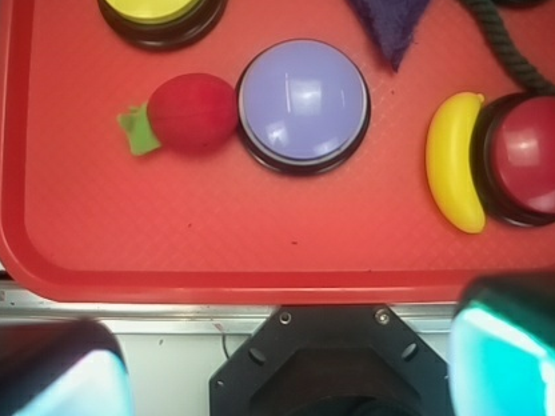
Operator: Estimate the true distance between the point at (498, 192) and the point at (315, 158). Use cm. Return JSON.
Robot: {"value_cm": 10.9}
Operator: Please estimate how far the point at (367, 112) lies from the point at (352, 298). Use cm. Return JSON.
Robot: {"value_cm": 11.2}
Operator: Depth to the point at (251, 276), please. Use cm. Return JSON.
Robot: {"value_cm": 27.9}
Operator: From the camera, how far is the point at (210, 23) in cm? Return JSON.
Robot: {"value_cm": 27.9}
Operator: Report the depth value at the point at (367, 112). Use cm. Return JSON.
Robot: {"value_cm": 25.8}
